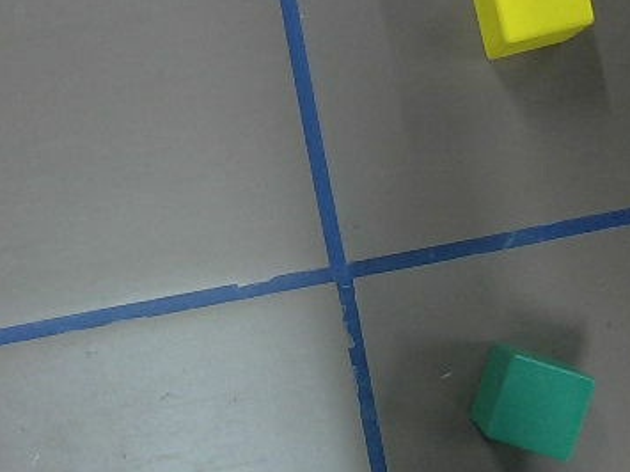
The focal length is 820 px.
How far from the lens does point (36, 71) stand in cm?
48.9

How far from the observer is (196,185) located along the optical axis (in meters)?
0.492

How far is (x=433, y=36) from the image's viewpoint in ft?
1.615

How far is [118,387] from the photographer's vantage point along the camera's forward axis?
0.494 metres

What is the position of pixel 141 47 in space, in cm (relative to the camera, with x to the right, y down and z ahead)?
(-10.2, -11.1, 49.0)

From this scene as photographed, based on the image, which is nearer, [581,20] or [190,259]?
[581,20]

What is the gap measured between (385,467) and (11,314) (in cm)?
24.5

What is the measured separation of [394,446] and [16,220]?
0.265 metres

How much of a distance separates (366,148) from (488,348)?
142 millimetres

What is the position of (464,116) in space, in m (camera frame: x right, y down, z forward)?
(0.089, -0.071, 0.493)

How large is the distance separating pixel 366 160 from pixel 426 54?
72 millimetres

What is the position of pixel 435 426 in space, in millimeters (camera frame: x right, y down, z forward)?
(74, 117, 497)

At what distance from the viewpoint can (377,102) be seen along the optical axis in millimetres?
492

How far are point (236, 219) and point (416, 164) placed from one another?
11.2cm

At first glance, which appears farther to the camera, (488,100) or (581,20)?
(488,100)

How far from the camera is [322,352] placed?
49.5 centimetres

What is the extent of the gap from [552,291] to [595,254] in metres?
0.034

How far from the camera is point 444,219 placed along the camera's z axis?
0.495 m

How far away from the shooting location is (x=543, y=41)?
464 mm

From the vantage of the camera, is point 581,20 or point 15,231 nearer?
point 581,20

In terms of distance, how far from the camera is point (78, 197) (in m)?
0.491
